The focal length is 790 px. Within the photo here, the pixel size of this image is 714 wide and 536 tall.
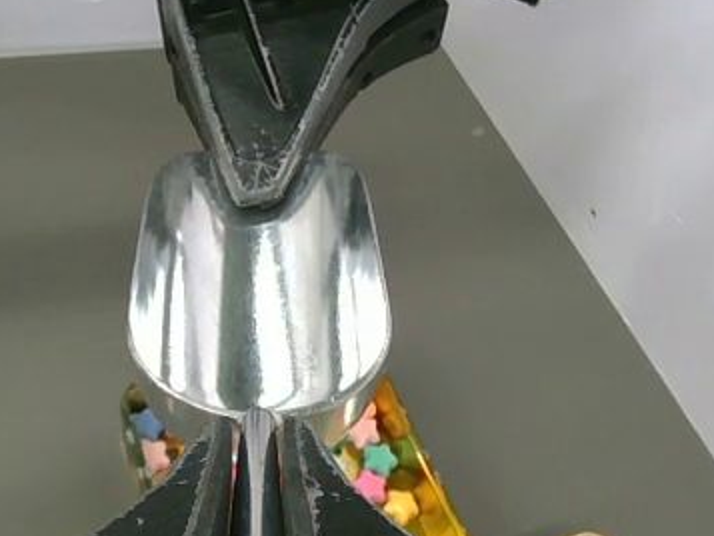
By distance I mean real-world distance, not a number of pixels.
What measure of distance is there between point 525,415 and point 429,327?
0.321ft

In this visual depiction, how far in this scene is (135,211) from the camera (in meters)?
0.611

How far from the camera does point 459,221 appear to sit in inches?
27.76

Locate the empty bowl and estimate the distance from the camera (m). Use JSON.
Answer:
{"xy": [261, 297], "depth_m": 0.191}

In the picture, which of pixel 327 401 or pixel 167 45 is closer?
pixel 327 401

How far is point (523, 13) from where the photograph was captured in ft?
2.470

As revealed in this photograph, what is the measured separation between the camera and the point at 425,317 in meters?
0.625

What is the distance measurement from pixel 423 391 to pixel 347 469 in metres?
0.100

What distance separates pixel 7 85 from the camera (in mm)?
659

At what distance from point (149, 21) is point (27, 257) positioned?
1.103 feet

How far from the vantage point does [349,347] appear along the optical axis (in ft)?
0.593

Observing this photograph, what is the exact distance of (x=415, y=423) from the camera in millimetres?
562

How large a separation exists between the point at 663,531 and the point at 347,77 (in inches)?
17.73

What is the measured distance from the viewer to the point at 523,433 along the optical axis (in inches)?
22.93

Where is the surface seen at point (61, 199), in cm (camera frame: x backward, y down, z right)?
(-59.8, -5.4, -23.1)

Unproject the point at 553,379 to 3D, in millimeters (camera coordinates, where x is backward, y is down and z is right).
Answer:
(-622, 87, 152)

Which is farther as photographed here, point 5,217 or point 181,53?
point 5,217

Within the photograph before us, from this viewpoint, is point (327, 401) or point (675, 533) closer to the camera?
point (327, 401)
